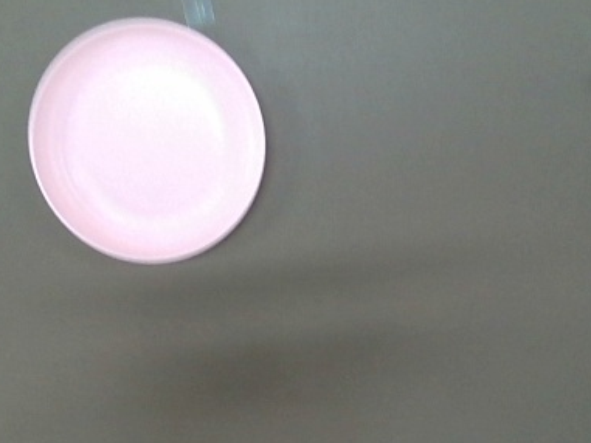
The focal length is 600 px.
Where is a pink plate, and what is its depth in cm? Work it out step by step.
Location: (148, 143)
Edge pixels: (147, 19), (147, 262)
Apparent size = 262 - 19 = 243 px
Physical size ~ 20.0 cm
Distance from the camera = focal length * physical size / apparent size = 600 * 20.0 / 243 = 49.4 cm
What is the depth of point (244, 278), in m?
0.546
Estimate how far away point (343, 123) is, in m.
0.517
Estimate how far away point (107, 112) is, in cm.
51.2
